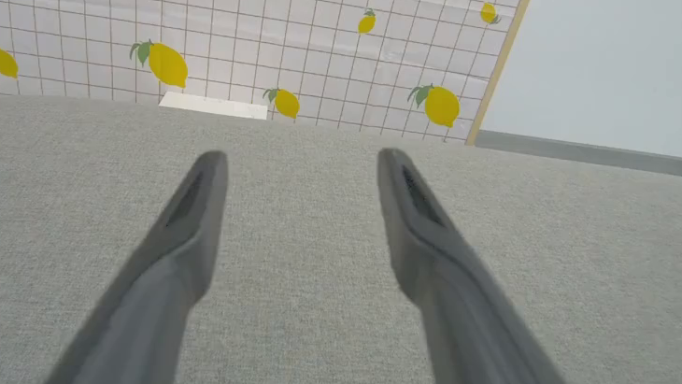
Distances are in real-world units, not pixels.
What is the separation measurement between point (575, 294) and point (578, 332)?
0.034 metres

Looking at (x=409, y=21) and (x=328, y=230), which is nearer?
(x=328, y=230)

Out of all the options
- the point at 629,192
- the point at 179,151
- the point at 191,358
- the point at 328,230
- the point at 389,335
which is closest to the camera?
the point at 191,358

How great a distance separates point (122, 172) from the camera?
0.321m

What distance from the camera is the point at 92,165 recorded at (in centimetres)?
32.1

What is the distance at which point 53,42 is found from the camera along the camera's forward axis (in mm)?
776

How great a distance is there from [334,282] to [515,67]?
96.3cm

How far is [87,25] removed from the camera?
764 millimetres

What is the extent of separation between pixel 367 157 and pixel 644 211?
0.828 ft

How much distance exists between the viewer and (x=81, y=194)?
0.295 meters

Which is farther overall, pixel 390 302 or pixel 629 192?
pixel 629 192

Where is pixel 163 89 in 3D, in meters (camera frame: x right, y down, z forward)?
(-0.349, -0.200, 0.853)

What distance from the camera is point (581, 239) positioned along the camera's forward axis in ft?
1.243

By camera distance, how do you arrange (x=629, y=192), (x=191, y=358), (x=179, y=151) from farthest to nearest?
(x=629, y=192) > (x=179, y=151) > (x=191, y=358)

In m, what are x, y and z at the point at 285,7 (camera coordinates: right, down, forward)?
(-0.099, -0.331, 0.788)

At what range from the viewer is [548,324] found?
293mm

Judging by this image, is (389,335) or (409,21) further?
(409,21)

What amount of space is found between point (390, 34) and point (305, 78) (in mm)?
179

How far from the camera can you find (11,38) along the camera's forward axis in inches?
29.99

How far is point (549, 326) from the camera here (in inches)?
11.48

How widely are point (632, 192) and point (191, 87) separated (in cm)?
71.4

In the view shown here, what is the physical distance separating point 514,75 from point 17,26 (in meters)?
1.053

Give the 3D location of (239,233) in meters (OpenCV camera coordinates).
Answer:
(-0.065, 0.026, 0.293)
